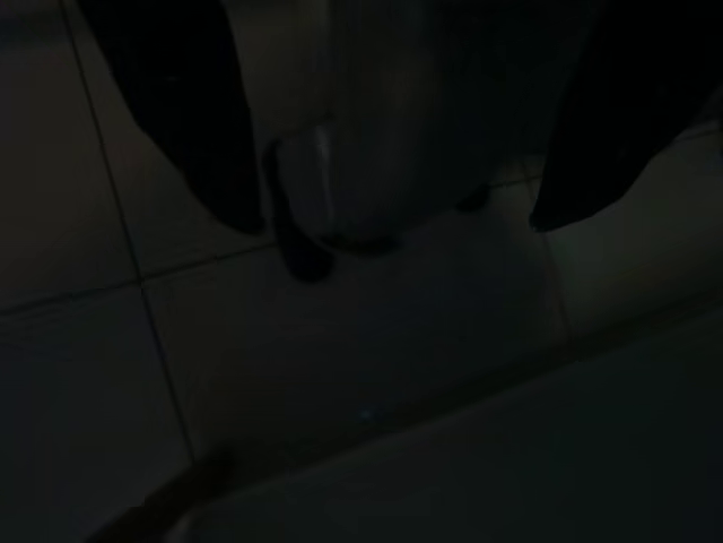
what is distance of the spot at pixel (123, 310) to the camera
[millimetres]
567 millimetres
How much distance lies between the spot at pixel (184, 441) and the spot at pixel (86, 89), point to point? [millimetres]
468 millimetres
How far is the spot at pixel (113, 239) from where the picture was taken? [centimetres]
56.4 centimetres
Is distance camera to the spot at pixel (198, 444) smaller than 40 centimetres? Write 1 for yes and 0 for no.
0
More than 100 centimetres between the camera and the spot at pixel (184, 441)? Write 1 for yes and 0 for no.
0
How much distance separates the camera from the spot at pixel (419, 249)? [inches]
24.8 inches
